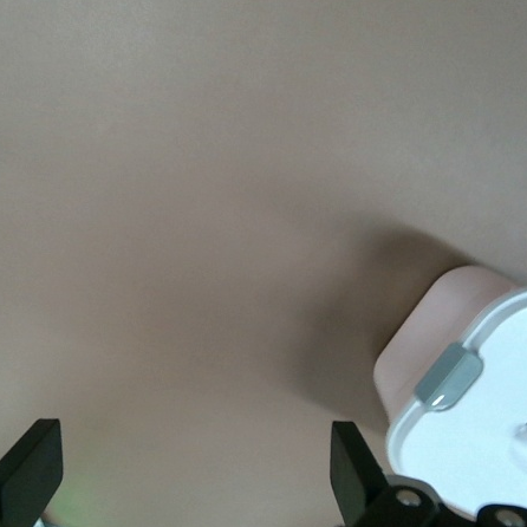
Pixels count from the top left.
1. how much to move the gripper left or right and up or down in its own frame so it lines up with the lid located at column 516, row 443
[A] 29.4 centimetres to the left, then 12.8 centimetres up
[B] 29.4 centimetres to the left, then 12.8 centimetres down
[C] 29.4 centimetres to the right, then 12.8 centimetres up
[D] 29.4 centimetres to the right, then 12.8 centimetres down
D
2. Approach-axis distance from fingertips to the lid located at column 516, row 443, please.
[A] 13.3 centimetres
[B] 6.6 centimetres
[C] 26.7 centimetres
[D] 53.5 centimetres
C
